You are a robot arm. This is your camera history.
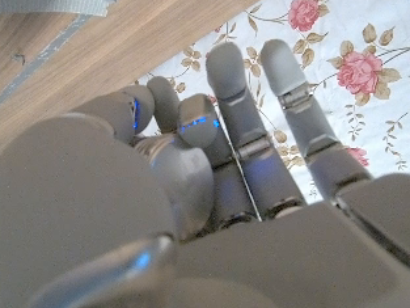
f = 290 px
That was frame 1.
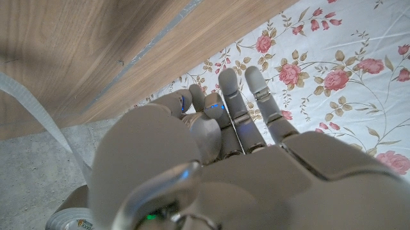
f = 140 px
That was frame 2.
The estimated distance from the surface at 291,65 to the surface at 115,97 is 62.8 cm.
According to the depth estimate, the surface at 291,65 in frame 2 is 41.0 cm from the camera.
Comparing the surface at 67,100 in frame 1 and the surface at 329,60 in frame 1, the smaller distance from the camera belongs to the surface at 329,60 in frame 1.
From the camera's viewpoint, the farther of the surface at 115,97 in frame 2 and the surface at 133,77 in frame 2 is the surface at 115,97 in frame 2.
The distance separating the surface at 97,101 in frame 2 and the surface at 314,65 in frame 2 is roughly 72.7 cm.
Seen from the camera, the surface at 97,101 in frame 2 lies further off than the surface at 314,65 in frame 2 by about 15.7 cm.
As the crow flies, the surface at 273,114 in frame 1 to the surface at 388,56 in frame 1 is 16.7 cm.
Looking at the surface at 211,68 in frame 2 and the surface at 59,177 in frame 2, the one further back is the surface at 59,177 in frame 2.
